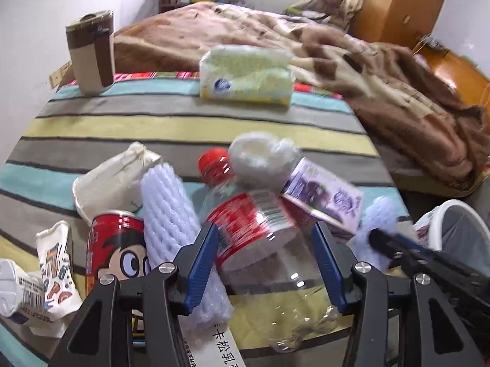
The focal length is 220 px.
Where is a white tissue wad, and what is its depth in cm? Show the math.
Location: (262, 156)
Opposite edges: (229, 156), (295, 166)
Size in the image = √((295 - 229)² + (166 - 156)²) = 67 px
Actual size ≈ 4.0 cm
Depth = focal length · actual size / size in the image = 220 · 4.0 / 67 = 13.1 cm
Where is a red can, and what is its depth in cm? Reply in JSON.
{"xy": [114, 250], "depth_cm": 9.5}
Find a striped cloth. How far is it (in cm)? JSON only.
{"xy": [164, 135], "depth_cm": 22.7}
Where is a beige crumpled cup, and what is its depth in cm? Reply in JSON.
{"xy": [112, 181], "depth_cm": 14.0}
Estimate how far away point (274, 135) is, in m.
0.266
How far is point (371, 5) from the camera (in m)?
1.500
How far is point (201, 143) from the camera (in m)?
0.231
